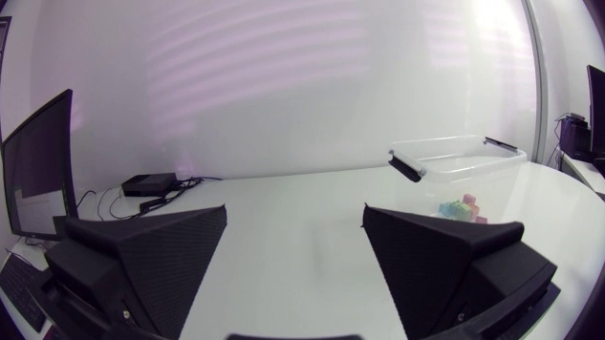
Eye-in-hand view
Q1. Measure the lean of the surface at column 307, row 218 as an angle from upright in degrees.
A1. 90

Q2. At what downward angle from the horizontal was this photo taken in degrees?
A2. 20

